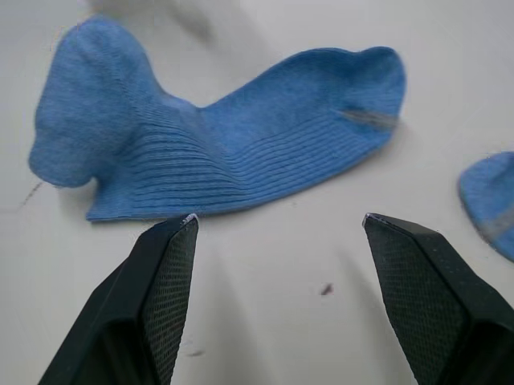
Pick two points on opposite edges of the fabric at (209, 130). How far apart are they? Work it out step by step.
Real size ≈ 16.8 cm
Opposite edges: (36, 111), (376, 149)
Apparent size = √((376 − 36)² + (149 − 111)²) = 342 px
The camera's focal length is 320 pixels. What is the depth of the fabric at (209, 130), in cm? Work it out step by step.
Distance from the camera = focal length × real size / apparent size = 320 × 16.8 / 342 = 15.7 cm
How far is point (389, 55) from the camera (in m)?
0.177
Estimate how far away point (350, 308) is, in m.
0.134
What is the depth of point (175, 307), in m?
0.078
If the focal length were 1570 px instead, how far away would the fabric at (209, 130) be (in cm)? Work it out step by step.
Distance from the camera = focal length × real size / apparent size = 1570 × 16.8 / 342 = 77.1 cm
